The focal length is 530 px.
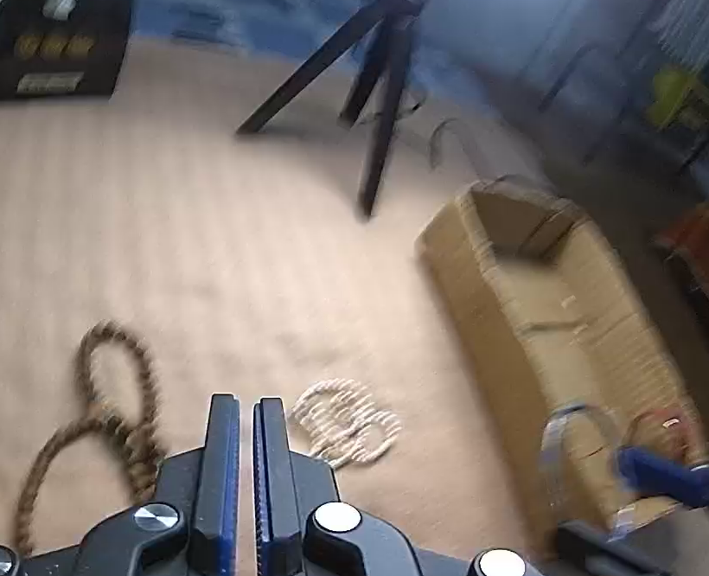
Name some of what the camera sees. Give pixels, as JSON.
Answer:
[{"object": "brown necklace", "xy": [120, 413]}]

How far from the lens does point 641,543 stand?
0.34 meters

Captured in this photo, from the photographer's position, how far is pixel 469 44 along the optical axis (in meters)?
1.90

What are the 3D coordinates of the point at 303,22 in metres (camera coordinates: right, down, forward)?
(-0.057, -0.363, 0.664)

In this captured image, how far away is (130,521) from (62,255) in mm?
244

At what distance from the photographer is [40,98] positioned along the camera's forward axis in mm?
330

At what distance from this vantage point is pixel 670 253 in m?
1.56

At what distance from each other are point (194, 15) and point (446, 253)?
0.42 metres

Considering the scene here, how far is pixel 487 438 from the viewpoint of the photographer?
0.33 meters

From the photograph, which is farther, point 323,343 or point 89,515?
point 323,343

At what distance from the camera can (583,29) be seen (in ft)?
6.44

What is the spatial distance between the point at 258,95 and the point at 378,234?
0.18 meters

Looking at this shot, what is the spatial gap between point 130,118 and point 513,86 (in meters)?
1.94

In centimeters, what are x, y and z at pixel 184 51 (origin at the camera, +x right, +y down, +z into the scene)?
(-15.3, -22.6, 45.1)

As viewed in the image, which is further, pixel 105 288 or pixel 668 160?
pixel 668 160

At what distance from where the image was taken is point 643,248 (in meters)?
1.59

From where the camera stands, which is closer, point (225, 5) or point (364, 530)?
point (364, 530)

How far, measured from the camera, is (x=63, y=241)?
0.27 m
